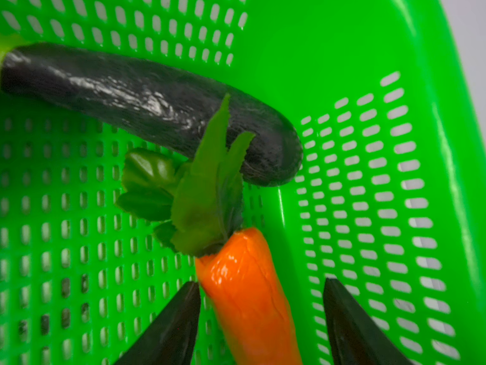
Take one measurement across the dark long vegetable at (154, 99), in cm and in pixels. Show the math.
Physical size: about 3.3 cm
Opposite edges: (141, 137), (167, 66)
Size in pixels = sqrt((167 - 141)^2 + (137 - 66)^2) = 76 px
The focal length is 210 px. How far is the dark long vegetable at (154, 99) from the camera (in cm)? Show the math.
Depth = focal length * physical size / size in pixels = 210 * 3.3 / 76 = 9.1 cm
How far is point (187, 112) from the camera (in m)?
0.094
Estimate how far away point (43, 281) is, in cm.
9.6
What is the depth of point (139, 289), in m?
0.112
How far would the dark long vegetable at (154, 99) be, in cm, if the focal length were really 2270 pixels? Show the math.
Depth = focal length * physical size / size in pixels = 2270 * 3.3 / 76 = 98.6 cm
